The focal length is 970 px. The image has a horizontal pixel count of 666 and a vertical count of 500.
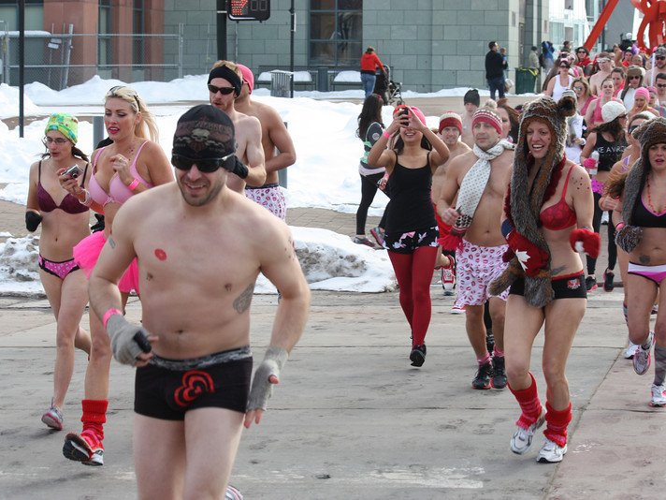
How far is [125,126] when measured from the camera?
5596 millimetres

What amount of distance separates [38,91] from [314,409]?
26035 mm

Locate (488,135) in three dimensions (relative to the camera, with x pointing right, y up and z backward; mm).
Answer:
(1053, 775, -6574)

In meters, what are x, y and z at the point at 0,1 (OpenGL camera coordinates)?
(-11.25, 8.41, -33.10)

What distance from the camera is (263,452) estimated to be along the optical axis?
18.0 feet

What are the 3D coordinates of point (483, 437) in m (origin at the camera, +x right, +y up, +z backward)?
(0.87, -1.09, -5.66)

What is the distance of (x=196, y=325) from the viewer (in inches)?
140

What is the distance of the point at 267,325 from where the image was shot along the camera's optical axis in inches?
353

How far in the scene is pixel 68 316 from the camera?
5749 mm

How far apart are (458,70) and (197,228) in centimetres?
3525

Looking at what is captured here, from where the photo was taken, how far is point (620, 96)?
15690mm

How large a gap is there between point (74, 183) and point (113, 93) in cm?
57

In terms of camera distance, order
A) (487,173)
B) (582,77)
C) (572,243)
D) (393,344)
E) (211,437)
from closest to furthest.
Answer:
(211,437) → (572,243) → (487,173) → (393,344) → (582,77)

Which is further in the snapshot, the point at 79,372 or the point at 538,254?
the point at 79,372

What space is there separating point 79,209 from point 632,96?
1021 centimetres

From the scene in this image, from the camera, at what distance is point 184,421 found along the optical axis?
3.53 metres

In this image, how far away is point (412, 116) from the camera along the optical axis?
23.9 ft

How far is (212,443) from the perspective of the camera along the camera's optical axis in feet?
11.1

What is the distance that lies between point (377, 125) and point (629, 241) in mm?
4303

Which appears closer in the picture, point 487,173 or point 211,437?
point 211,437

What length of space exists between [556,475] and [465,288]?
1.85m

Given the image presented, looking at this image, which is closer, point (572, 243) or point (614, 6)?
point (572, 243)

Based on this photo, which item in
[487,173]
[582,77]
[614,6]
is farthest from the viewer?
[614,6]
